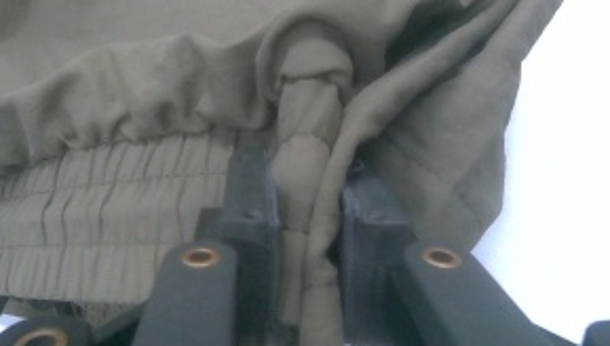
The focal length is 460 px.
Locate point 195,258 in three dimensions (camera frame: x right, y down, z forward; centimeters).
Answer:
(-1.7, 1.3, 7.1)

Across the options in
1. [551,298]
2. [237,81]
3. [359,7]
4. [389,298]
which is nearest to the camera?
[389,298]

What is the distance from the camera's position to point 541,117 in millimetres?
231

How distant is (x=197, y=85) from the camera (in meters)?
0.13

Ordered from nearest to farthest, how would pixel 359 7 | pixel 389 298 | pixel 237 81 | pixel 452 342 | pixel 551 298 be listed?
pixel 452 342 → pixel 389 298 → pixel 359 7 → pixel 237 81 → pixel 551 298

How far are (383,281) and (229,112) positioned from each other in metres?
0.06

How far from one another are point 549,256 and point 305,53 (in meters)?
0.16

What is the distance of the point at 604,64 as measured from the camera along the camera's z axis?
0.784 ft

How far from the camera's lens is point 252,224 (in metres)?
0.07

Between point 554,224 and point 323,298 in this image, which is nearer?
point 323,298

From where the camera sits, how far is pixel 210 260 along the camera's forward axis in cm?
6.9

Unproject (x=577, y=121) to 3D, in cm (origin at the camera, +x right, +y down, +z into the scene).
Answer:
(12.6, -2.5, 22.8)

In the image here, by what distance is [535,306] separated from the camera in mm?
196

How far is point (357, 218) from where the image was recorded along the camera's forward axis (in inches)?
3.08

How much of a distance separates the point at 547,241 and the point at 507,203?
0.070ft

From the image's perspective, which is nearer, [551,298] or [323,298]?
[323,298]

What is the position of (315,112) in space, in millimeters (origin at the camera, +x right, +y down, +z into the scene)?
(2, -13, 96)

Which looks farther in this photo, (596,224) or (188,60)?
(596,224)

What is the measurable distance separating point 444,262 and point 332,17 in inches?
2.17

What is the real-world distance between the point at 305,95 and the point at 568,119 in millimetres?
181

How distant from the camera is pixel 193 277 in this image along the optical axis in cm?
6.4

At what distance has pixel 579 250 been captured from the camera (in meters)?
0.20
